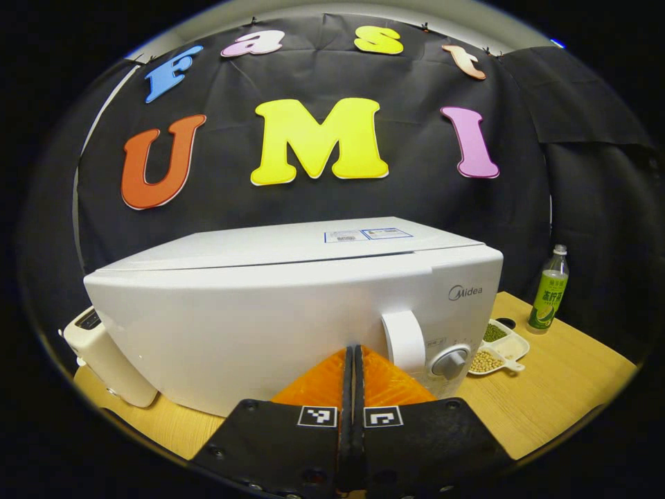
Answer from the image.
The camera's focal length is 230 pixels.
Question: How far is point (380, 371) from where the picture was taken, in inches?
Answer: 3.9 in.

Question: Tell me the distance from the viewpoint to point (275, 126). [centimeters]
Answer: 46.8 cm.

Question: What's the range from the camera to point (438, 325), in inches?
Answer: 5.3 in.

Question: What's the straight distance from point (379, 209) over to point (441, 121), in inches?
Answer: 15.1 in.

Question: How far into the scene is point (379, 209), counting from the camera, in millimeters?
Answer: 532 mm.

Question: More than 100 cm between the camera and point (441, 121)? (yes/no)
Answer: No.

